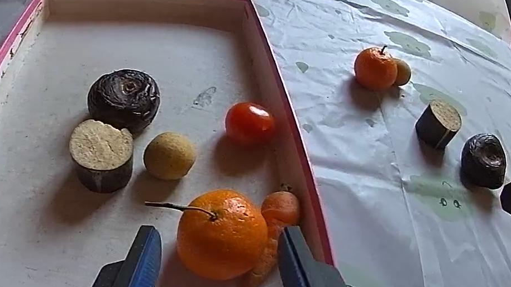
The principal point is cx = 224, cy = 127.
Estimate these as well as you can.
Assuming the axes x right, y up, z backward, what is the location of the carrot in centimeters relative to the camera? Answer: (3.0, -3.1, -16.3)
